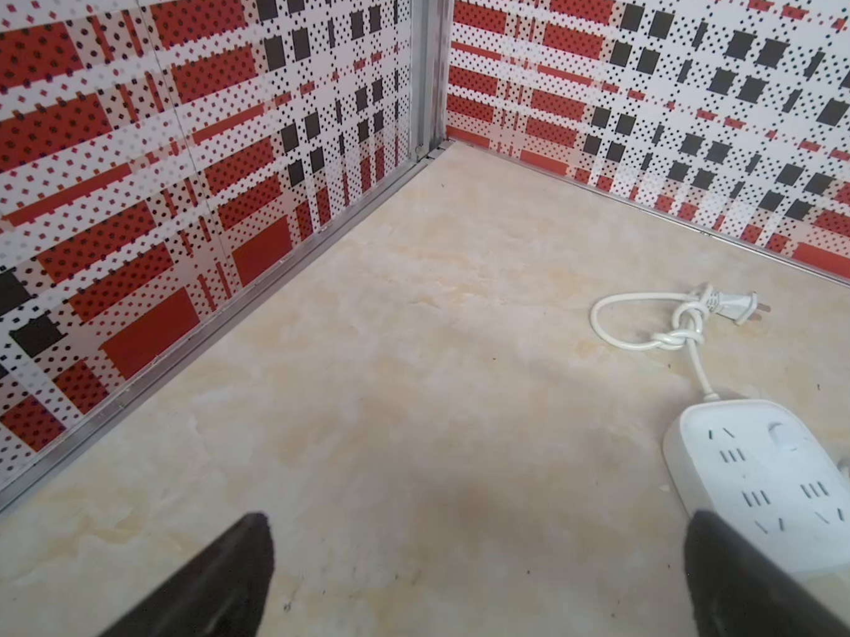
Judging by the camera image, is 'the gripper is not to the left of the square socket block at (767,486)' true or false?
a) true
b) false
b
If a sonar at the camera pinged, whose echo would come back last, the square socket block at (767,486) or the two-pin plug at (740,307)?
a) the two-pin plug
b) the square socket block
a
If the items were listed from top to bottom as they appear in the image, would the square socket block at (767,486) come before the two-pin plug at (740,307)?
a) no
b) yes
a
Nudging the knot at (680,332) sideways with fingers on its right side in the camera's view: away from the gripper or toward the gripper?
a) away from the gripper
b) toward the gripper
b
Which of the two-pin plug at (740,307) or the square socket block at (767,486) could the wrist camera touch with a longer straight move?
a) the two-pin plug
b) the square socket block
a
